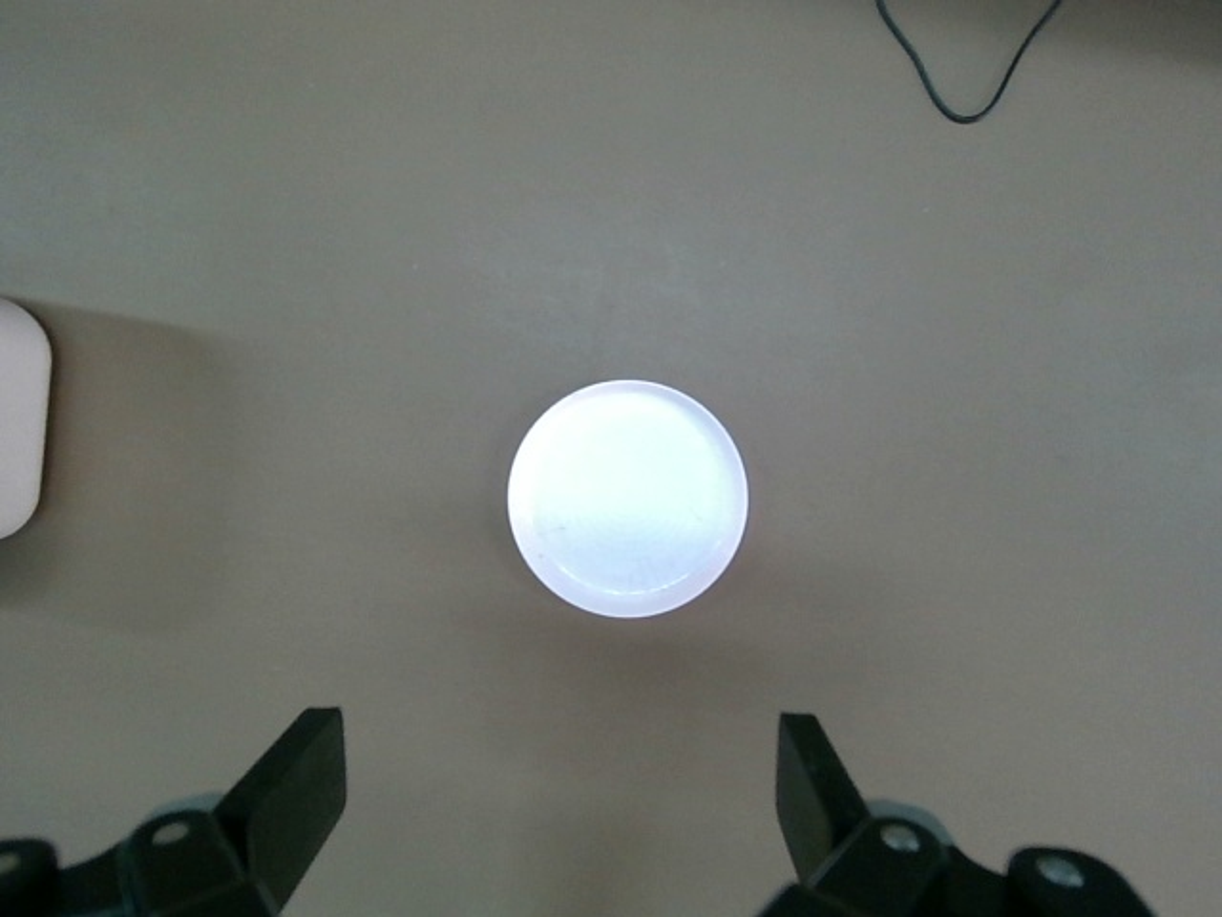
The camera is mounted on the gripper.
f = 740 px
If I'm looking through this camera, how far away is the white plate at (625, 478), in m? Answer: 0.587 m
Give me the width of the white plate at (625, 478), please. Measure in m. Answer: 0.187 m
